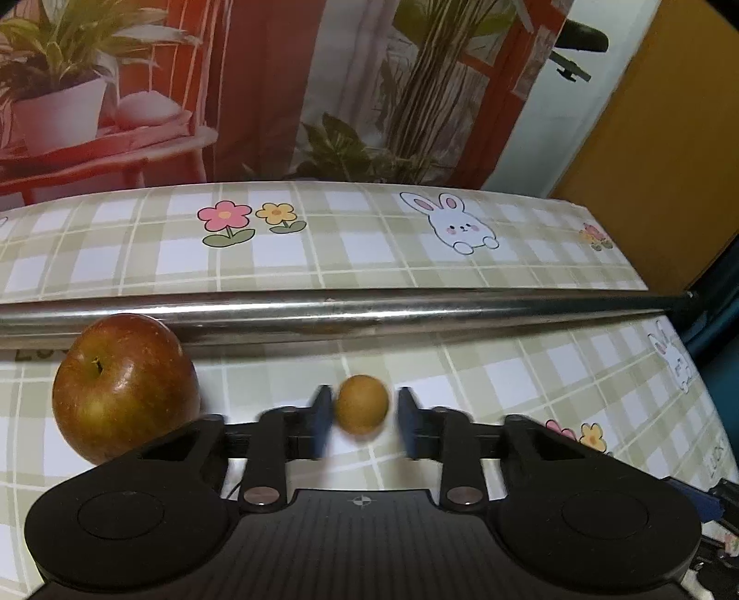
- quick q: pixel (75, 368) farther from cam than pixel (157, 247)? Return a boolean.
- false
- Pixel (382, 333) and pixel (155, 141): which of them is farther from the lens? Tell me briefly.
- Of pixel (382, 333) and pixel (155, 141), the one farther from the camera is pixel (155, 141).
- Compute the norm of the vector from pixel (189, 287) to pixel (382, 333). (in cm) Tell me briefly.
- The distance from pixel (189, 287) to pixel (382, 333) is 11.3 centimetres.
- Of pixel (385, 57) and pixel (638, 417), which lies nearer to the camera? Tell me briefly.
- In the depth comparison of pixel (385, 57) and pixel (638, 417), the closer one is pixel (638, 417).
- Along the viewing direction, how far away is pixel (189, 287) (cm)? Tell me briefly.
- Pixel (189, 287) sits 18.3 centimetres from the camera.
